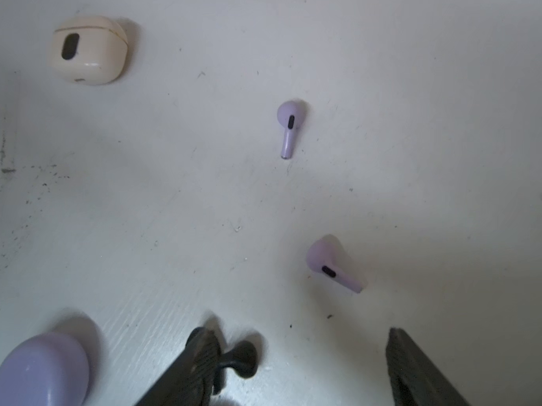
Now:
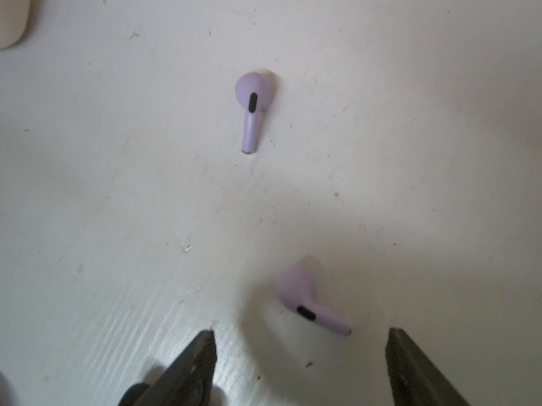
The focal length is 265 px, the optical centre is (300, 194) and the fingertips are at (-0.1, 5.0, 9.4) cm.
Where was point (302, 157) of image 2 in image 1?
[325, 162]
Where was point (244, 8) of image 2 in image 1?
[283, 55]
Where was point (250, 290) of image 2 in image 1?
[285, 260]
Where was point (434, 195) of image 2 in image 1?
[425, 191]
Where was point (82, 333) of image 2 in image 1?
[156, 291]
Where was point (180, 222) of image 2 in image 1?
[233, 209]
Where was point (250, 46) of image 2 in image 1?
[288, 82]
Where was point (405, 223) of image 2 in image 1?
[403, 211]
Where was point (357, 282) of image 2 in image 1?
[366, 253]
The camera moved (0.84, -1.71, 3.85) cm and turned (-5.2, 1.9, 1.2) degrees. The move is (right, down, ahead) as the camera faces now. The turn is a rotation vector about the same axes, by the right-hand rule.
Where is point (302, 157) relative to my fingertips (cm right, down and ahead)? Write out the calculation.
In image 1: (325, 162)
Lens distortion: small
With the camera's turn undone = (325, 162) rotated by (5.2, -1.9, -1.2) degrees = (316, 137)
Parallax in y = 137 - 157 = -20 px
Pixels from centre = 137 - 194 = -57 px
Depth = (focal length * move down - pixels from centre * move ahead) / parallax = (265 * (-1.71) - (-57) * 3.85) / (-20) = (-453.15 - (-219.45)) / (-20) = -233.7 / (-20) = 11.7 cm
Right of the camera = (x - centre x) * depth / focal length = (302 - 300) * 11.7 / 265 = 0.1 cm
Down from the camera = (y - centre y) * depth / focal length = (157 - 194) * 11.7 / 265 = -1.6 cm
From the fingertips = (right, down, depth) - fingertips = (0.1, -1.6, 11.7) - (-0.1, 5.0, 9.4) = (0.2, -6.6, 2.3) cm
Is that point where the fingertips would close? no
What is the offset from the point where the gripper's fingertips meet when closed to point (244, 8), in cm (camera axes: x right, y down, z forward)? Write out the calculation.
In image 1: (283, 55)
Lens distortion: small
With the camera's turn undone = (283, 55) rotated by (5.2, -1.9, -1.2) degrees = (270, 23)
Parallax in x = 270 - 244 = 26 px
Pixels from centre = 270 - 300 = -30 px
Depth = (focal length * move right - pixels from centre * move ahead) / parallax = (265 * 0.84 - (-30) * 3.85) / 26 = (222.6 - (-115.5)) / 26 = 338.1 / 26 = 13.0 cm
Right of the camera ≈ -2.8 cm
Down from the camera ≈ -8.6 cm
From the fingertips = (right, down, depth) - fingertips = (-2.8, -8.6, 13.0) - (-0.1, 5.0, 9.4) = (-2.7, -13.6, 3.6) cm
Is that point where the fingertips would close? no
